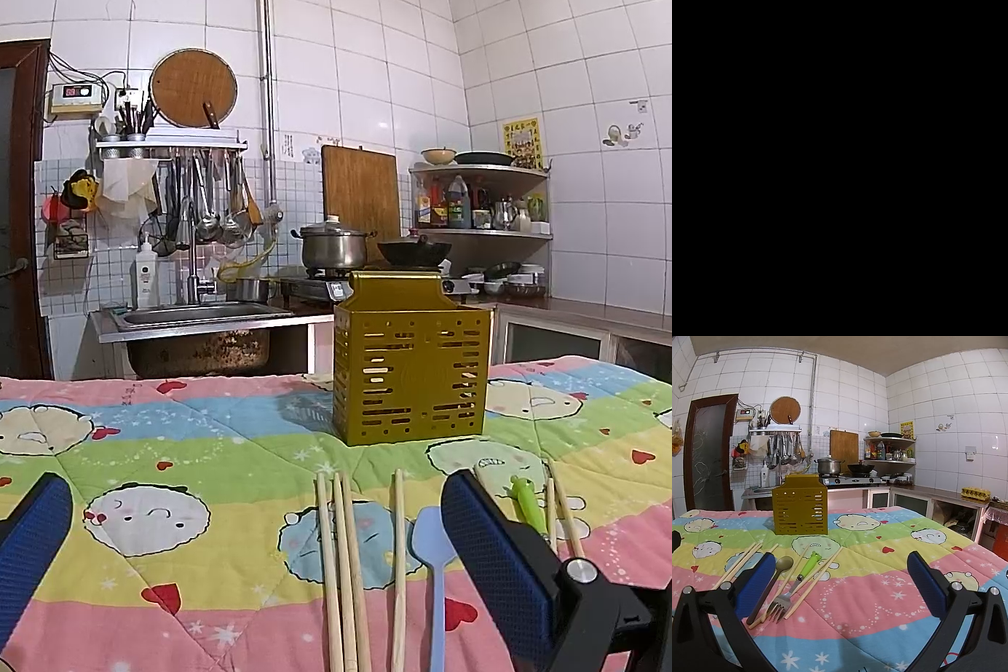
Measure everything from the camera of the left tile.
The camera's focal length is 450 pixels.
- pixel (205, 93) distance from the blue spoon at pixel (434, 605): 1.88 m.
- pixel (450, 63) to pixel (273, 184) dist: 1.56 m.
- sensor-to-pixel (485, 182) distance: 2.20 m.
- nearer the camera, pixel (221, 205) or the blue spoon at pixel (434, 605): The blue spoon at pixel (434, 605).
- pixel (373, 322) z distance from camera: 0.42 m.
